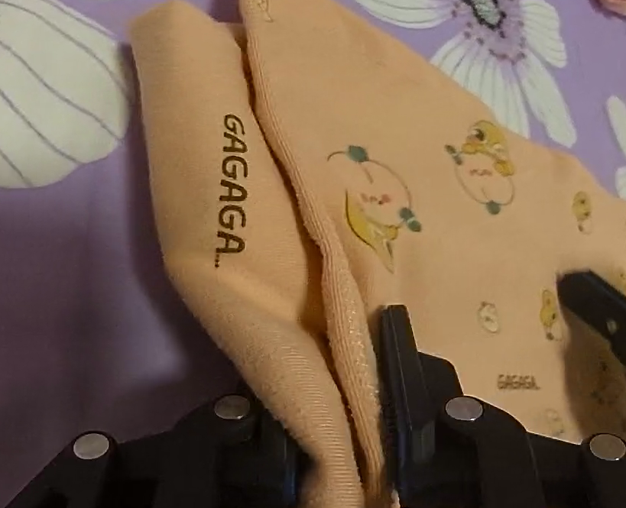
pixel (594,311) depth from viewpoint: 19.9 centimetres
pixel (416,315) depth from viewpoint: 14.7 centimetres
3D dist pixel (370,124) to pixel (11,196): 11.9 centimetres
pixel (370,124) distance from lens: 16.2 centimetres
